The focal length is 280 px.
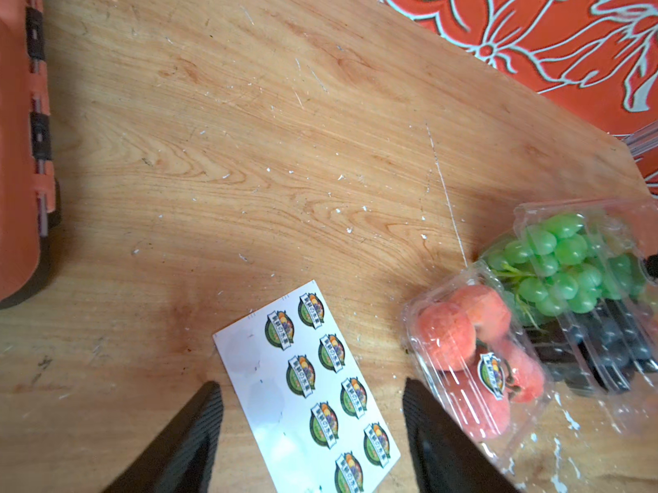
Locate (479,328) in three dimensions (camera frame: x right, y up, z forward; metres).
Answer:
(0.103, -0.053, 0.201)

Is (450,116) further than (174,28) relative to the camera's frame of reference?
Yes

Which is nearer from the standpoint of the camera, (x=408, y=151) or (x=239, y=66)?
(x=239, y=66)

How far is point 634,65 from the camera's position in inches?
20.36

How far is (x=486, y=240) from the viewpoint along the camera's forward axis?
0.301 m

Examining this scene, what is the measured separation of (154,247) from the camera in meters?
0.157

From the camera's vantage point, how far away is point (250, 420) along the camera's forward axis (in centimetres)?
15.2

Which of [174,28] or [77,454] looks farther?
[174,28]

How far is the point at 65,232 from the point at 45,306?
0.122 ft

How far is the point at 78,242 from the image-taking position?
140 millimetres

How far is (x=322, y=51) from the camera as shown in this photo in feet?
0.952

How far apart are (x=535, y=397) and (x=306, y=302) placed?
171 mm

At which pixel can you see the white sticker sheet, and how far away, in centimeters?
[273, 410], 15.9 centimeters

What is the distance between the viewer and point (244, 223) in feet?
0.617

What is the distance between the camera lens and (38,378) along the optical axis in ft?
0.386

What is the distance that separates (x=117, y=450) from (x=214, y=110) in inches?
8.10

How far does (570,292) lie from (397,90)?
9.82 inches

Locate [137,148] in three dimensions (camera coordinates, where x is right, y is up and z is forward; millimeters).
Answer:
(-126, 61, 171)
